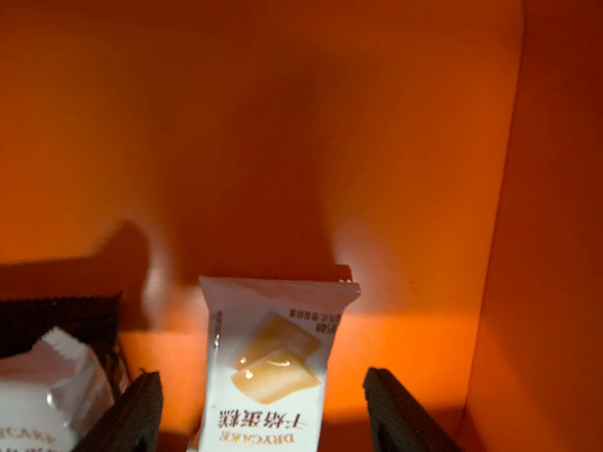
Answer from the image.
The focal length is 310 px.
[request] In 3D, how far are the fingertips from the white packet near (2, 416)? Reply in plain English.
[reply] The fingertips are 72 millimeters from the white packet near (2, 416).
